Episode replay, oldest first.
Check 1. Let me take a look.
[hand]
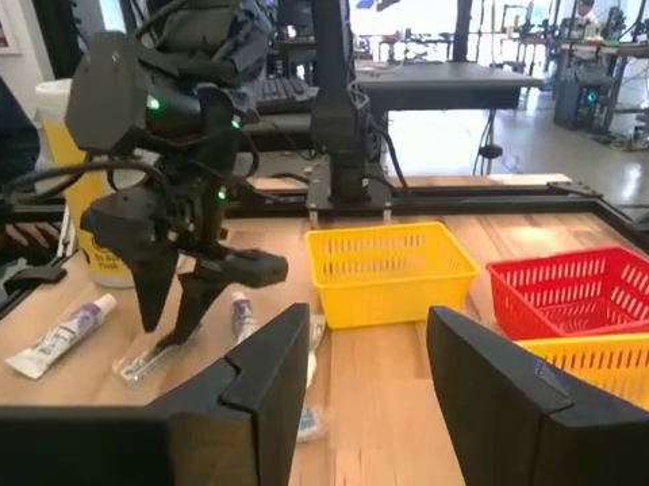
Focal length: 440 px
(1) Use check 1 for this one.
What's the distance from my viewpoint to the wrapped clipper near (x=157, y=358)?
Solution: roughly 15.2 in
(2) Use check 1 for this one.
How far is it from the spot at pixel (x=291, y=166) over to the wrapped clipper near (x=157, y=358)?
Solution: roughly 26.3 in
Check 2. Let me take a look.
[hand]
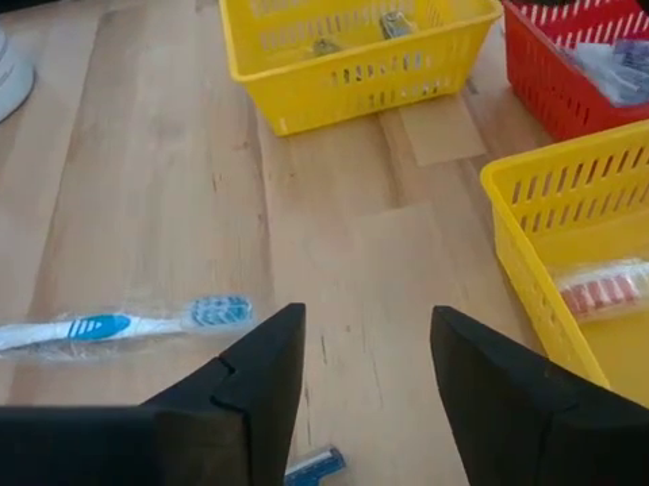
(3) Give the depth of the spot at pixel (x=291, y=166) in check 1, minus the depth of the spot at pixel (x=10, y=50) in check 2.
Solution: 25.7 in
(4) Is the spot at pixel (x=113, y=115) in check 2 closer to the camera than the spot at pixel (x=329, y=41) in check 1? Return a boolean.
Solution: true
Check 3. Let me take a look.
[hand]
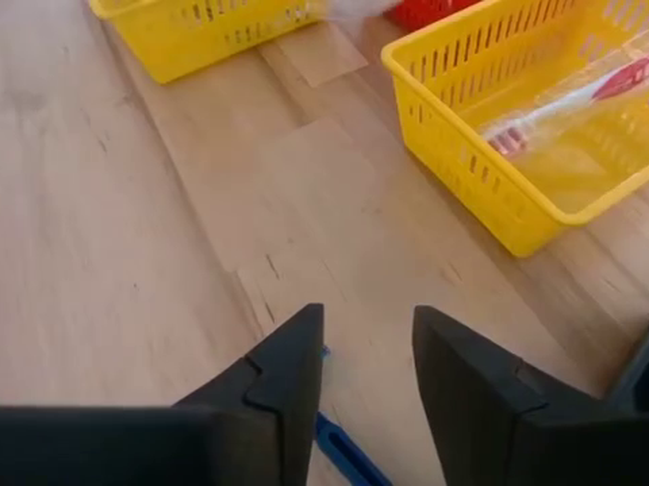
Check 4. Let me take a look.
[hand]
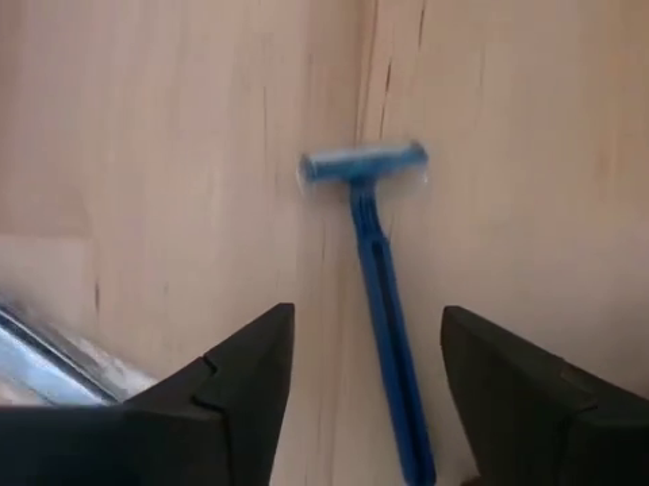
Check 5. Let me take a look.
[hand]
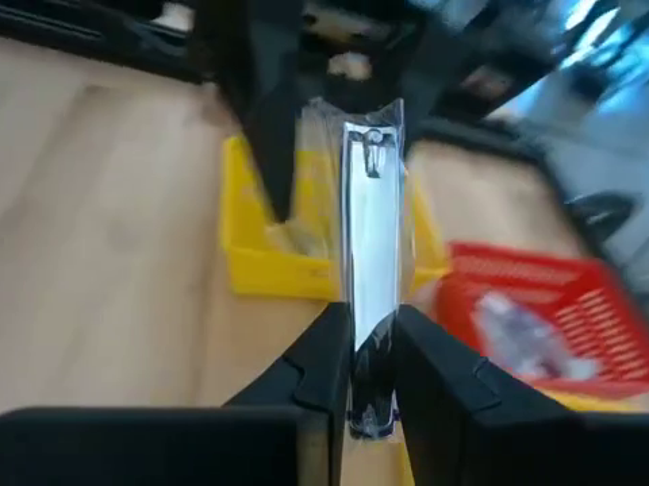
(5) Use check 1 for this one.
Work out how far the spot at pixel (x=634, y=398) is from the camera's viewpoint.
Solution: roughly 12.5 in
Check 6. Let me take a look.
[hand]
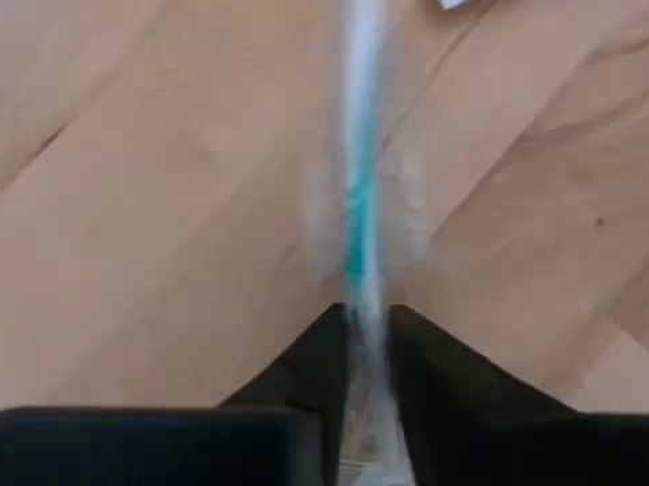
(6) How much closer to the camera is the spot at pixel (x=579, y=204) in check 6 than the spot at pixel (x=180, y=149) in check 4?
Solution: 1.9 in
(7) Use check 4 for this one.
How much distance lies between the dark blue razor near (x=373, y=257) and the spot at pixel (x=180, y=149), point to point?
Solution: roughly 3.0 in
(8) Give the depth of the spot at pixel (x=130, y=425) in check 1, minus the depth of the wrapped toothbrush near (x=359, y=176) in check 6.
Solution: -2.9 in
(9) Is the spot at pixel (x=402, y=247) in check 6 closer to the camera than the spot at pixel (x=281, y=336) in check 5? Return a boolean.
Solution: true
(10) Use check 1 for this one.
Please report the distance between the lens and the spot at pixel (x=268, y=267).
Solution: roughly 13.1 in
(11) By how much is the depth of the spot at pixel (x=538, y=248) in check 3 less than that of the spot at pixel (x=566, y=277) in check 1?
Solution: 9.0 in
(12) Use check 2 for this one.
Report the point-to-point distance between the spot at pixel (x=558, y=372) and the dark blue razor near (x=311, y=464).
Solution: roughly 5.1 in
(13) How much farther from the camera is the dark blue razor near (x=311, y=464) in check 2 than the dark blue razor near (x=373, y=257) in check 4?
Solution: 0.9 in
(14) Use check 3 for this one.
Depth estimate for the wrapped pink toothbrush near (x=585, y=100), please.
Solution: roughly 8.0 in
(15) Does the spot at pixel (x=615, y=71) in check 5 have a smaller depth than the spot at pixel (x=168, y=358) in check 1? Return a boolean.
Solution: false
